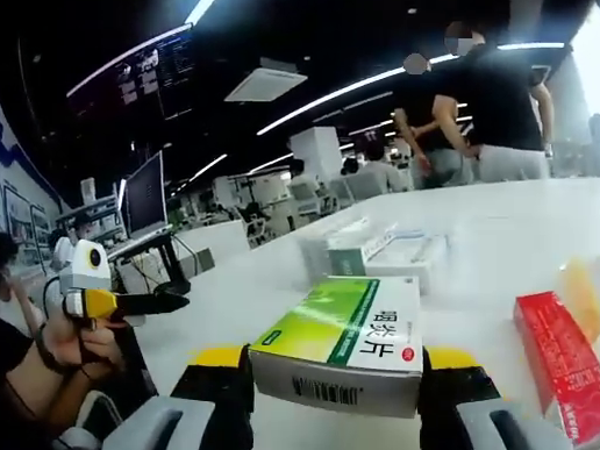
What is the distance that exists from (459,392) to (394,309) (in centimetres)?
6.7

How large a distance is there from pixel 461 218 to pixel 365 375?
522mm

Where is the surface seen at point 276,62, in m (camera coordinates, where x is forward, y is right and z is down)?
(2.785, -0.394, -2.185)

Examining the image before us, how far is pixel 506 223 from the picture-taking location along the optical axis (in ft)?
1.134

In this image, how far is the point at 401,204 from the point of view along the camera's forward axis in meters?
0.834

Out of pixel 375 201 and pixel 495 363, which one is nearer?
pixel 495 363

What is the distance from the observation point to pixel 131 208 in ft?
2.707

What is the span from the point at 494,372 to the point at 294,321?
0.142 metres

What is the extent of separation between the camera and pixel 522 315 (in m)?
0.115

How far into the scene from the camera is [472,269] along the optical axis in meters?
0.248

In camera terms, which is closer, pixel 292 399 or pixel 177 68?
pixel 292 399

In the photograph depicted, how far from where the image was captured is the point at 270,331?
0.380 ft

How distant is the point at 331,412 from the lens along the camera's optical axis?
129mm

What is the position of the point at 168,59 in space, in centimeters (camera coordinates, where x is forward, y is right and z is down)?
(61.7, -47.7, -56.6)

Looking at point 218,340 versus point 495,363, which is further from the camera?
point 218,340

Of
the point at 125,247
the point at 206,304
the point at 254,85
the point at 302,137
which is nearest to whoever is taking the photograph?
the point at 206,304

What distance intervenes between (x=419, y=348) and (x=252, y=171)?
5243 mm

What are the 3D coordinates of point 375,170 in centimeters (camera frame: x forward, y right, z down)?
(243.8, 77.0, -57.8)

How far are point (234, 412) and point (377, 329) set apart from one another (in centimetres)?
7.6

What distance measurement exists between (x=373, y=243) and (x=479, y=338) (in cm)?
18.1

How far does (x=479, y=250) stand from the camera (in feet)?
0.945

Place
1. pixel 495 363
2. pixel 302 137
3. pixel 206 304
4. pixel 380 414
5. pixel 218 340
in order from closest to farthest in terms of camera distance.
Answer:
pixel 380 414
pixel 495 363
pixel 218 340
pixel 206 304
pixel 302 137

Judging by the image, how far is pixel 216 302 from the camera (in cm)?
38.5
